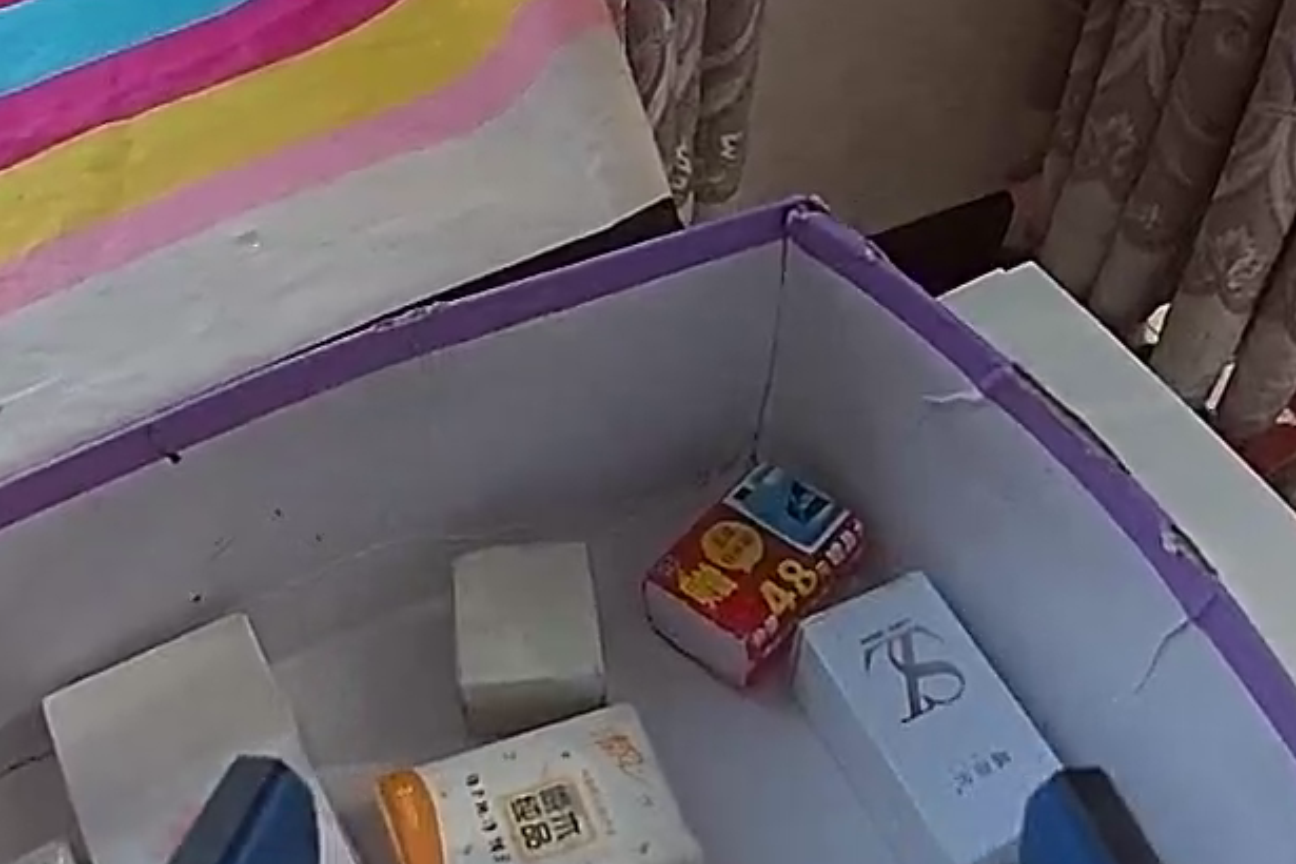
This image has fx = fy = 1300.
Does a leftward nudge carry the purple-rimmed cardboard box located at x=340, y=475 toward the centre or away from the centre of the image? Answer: Away from the centre.
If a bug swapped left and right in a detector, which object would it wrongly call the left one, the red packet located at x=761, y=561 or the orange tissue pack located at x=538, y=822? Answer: The red packet.
